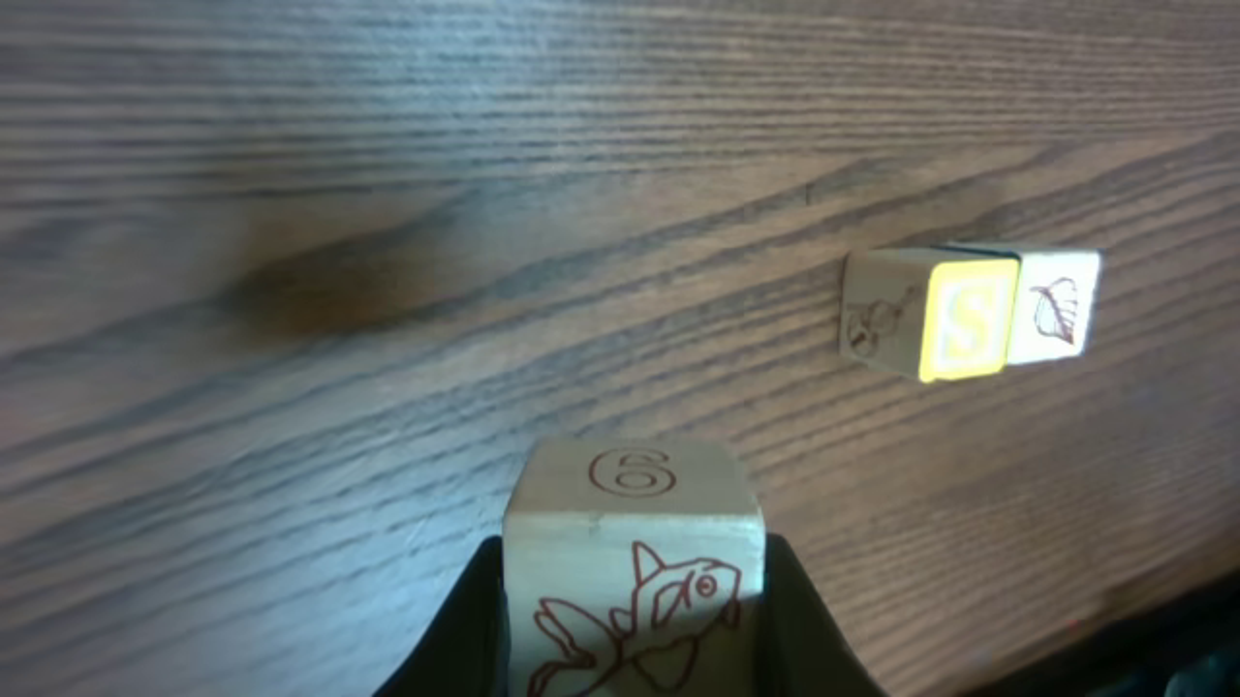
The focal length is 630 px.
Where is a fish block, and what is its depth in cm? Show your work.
Pixel: (634, 531)
Opposite edges: (504, 567), (762, 567)
Size in pixels = 762 − 504 = 258 px
Real size ≈ 3.0 cm
Distance = focal length × real size / size in pixels = 630 × 3.0 / 258 = 7.3 cm
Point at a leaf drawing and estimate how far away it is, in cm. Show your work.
Pixel: (1056, 297)
Opposite edges: (1054, 281), (1054, 335)
Size in pixels = 335 − 281 = 54 px
Real size ≈ 1.5 cm
Distance = focal length × real size / size in pixels = 630 × 1.5 / 54 = 17.5 cm
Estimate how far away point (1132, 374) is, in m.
0.237
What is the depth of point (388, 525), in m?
0.146
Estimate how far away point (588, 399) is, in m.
0.157
